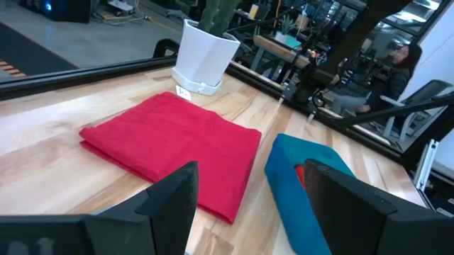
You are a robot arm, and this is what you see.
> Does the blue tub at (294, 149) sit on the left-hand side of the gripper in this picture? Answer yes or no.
no
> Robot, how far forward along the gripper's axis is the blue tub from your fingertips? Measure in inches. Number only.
10.9
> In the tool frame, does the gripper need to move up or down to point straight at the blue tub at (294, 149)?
down
